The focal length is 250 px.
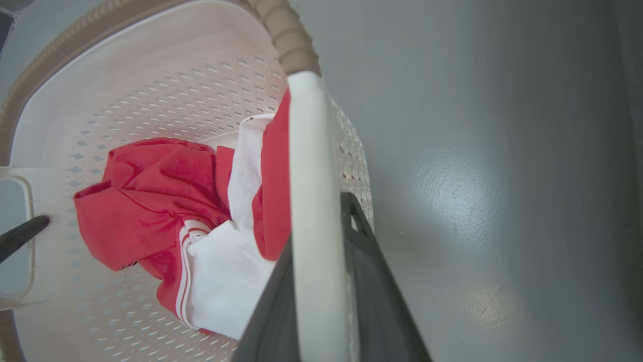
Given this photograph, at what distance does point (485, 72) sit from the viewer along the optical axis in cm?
19.6

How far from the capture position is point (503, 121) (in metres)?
0.19

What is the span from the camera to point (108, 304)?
206mm

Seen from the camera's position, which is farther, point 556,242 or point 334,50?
point 334,50

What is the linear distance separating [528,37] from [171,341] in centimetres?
38.3

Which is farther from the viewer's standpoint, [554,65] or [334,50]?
[334,50]

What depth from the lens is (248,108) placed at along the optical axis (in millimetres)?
188

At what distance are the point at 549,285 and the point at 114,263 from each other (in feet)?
1.08

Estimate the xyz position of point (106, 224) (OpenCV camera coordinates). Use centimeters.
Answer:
(-16.0, 3.4, 17.7)

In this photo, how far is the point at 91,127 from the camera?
0.18 metres

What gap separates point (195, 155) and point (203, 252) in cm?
7.8

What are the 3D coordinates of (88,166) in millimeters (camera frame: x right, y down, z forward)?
(-198, -11, 200)

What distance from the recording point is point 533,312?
176mm

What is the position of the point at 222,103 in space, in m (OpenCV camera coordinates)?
(-0.075, -0.058, 0.184)

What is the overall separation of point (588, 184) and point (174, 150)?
30.8cm

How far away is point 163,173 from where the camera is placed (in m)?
0.18

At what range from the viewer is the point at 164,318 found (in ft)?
0.70

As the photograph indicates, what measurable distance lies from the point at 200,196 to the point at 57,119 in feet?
0.38

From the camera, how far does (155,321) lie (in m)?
0.21

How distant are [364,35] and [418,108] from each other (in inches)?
3.66

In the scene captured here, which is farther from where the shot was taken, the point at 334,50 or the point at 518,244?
the point at 334,50
